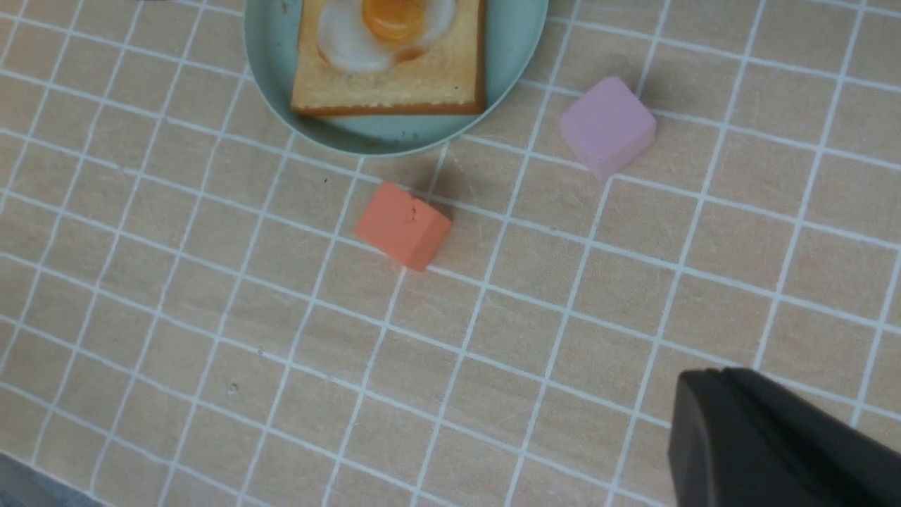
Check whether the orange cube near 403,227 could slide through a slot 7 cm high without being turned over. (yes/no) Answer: yes
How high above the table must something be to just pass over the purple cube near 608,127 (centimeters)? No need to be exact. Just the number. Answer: 3
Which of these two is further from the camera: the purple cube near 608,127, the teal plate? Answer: teal plate
